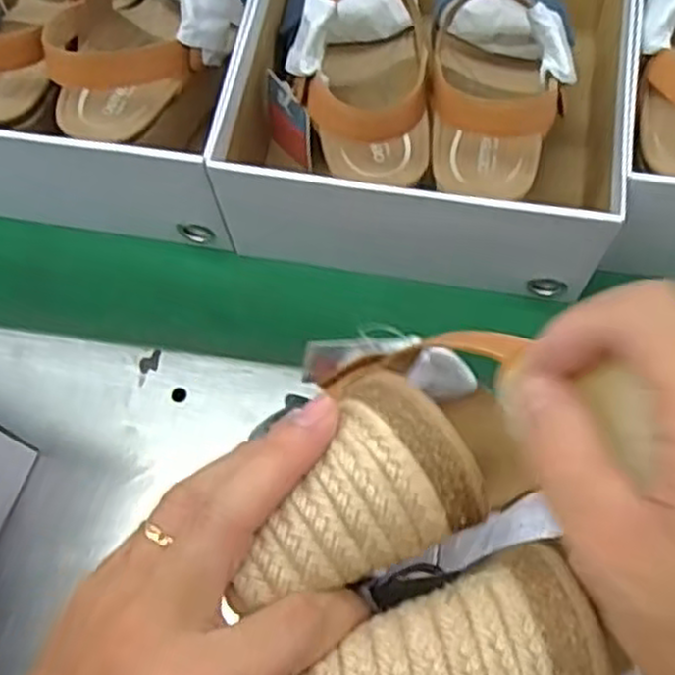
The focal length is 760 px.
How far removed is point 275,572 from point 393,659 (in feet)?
0.138

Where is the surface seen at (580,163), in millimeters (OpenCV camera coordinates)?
(174, -125, 547)

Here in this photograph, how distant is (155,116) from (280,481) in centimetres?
33.6

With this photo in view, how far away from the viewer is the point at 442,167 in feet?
1.482

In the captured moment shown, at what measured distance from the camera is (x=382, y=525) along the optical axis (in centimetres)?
22.5

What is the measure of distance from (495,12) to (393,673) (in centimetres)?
45.1

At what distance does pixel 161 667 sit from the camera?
0.674 ft

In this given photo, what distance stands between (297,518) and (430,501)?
0.130 ft

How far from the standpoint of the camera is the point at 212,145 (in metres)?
0.437

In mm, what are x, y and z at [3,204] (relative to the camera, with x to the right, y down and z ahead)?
(-230, -91, 528)

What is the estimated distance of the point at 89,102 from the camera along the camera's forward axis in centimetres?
48.6

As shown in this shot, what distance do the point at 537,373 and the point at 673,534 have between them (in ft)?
0.191

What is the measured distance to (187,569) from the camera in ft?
0.703

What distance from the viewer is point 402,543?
0.229 m

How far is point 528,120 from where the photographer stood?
43.5cm

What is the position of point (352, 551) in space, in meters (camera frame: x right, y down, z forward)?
(0.005, 0.064, 0.227)

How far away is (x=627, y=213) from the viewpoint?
0.421 meters

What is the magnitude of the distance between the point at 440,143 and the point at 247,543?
307mm
